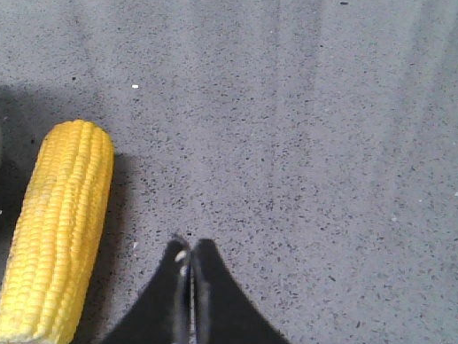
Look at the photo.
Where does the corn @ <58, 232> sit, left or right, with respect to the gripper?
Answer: left
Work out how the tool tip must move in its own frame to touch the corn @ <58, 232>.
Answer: left: 7.1 cm, then down: 5.3 cm, then forward: 10.8 cm
